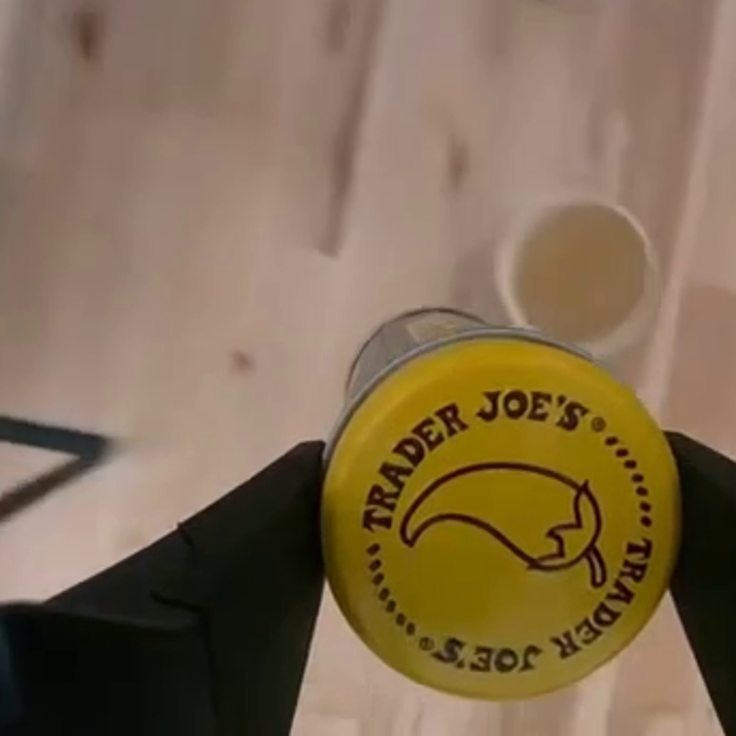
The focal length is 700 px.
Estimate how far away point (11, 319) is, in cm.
33.3
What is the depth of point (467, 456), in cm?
8.5
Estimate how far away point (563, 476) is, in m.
0.086
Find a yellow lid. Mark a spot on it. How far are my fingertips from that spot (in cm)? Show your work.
Where the fingertips would meet: at (490, 478), depth ≈ 11.0 cm
Yellow lid: at (499, 497), depth ≈ 8.5 cm
Forward = object depth - fingertip depth = 8.5 - 11.0 = -2.5 cm
Right of the fingertips ≈ -0.1 cm
Down from the fingertips ≈ -0.2 cm
Straight-line distance = √(forward² + right² + down²) = √((-2.5)² + (-0.1)² + (-0.2)²) = 2.5 cm
